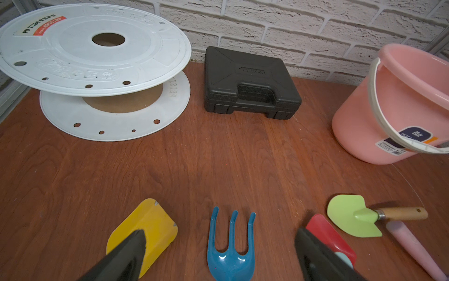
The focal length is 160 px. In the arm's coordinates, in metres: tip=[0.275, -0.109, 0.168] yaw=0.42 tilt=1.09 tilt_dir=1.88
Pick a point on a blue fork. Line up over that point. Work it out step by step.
Blue fork: pixel (231, 266)
Spot straight below the gripper: (197, 249)
Offset right in the image ≈ 0.048 m
Offset up in the image ≈ -0.019 m
Image right, in the arm's axes = (cos(yaw), sin(yaw)) = (cos(0.42), sin(0.42)) = (0.913, 0.408)
Image up, in the arm's axes = (-sin(yaw), cos(yaw)) = (-0.408, 0.913)
Move = offset right * image right + offset up * image up = 0.048 * (0.913, 0.408) + (-0.019) * (-0.408, 0.913) = (0.052, 0.002) m
Goal = tip + move = (0.275, -0.109) + (0.052, 0.002) = (0.327, -0.107) m
Distance to move = sqrt(0.052^2 + 0.002^2) = 0.052 m
Lined up to begin with (within 0.02 m)? 0.052 >= 0.02, so no
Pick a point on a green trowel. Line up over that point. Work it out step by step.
Green trowel: pixel (348, 212)
Spot straight below the gripper: (197, 249)
Offset right in the image ≈ 0.285 m
Offset up in the image ≈ 0.059 m
Image right, in the arm's axes = (cos(yaw), sin(yaw)) = (cos(0.42), sin(0.42)) = (0.913, 0.408)
Image up, in the arm's axes = (-sin(yaw), cos(yaw)) = (-0.408, 0.913)
Move = offset right * image right + offset up * image up = 0.285 * (0.913, 0.408) + 0.059 * (-0.408, 0.913) = (0.236, 0.170) m
Goal = tip + move = (0.275, -0.109) + (0.236, 0.170) = (0.511, 0.061) m
Distance to move = sqrt(0.236^2 + 0.170^2) = 0.291 m
Lined up to begin with (within 0.02 m)? 0.291 >= 0.02, so no
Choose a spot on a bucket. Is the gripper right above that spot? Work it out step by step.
Bucket: pixel (390, 122)
Spot straight below the gripper: (197, 249)
Offset right in the image ≈ 0.328 m
Offset up in the image ≈ 0.183 m
Image right, in the arm's axes = (cos(yaw), sin(yaw)) = (cos(0.42), sin(0.42)) = (0.913, 0.408)
Image up, in the arm's axes = (-sin(yaw), cos(yaw)) = (-0.408, 0.913)
Move = offset right * image right + offset up * image up = 0.328 * (0.913, 0.408) + 0.183 * (-0.408, 0.913) = (0.225, 0.301) m
Goal = tip + move = (0.275, -0.109) + (0.225, 0.301) = (0.500, 0.192) m
Distance to move = sqrt(0.225^2 + 0.301^2) = 0.376 m
Lined up (within 0.02 m)? 0.376 >= 0.02, so no
